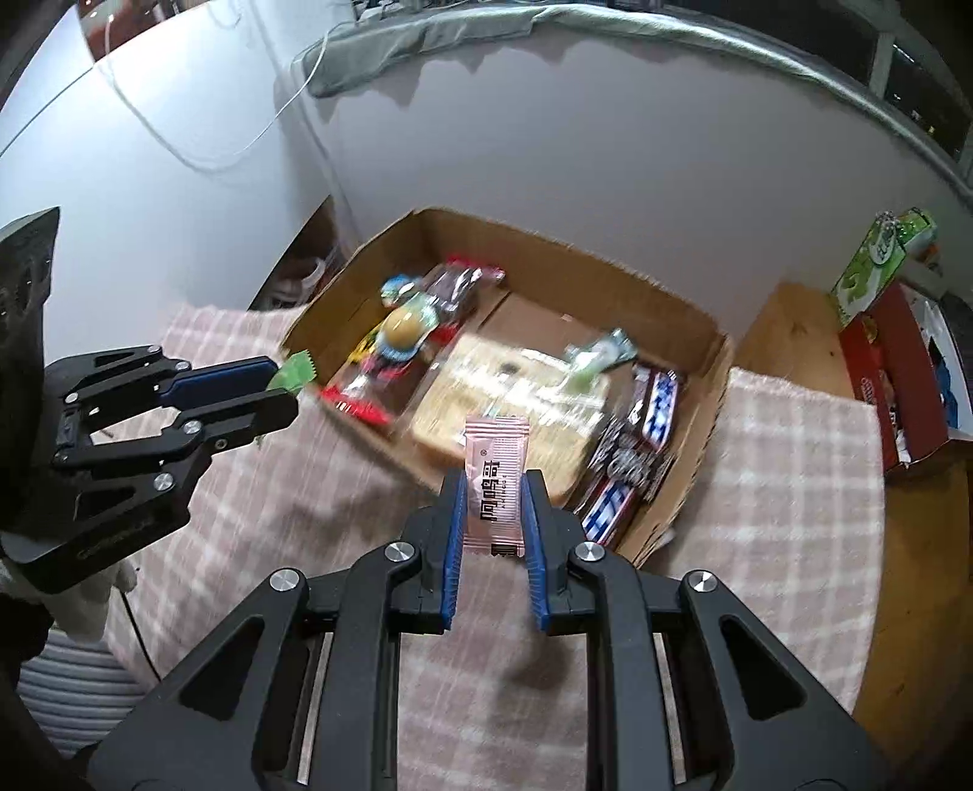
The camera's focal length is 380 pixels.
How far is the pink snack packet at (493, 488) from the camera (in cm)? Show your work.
Actual span: about 4.5 cm
Edges: (491, 553), (497, 417)
Apparent span = sqrt((497 - 491)^2 + (553 - 417)^2) = 136 px
Depth = focal length * actual span / apparent span = 380 * 4.5 / 136 = 12.6 cm
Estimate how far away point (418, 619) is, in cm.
6.3
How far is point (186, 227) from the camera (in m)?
0.372
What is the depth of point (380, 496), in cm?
23.4
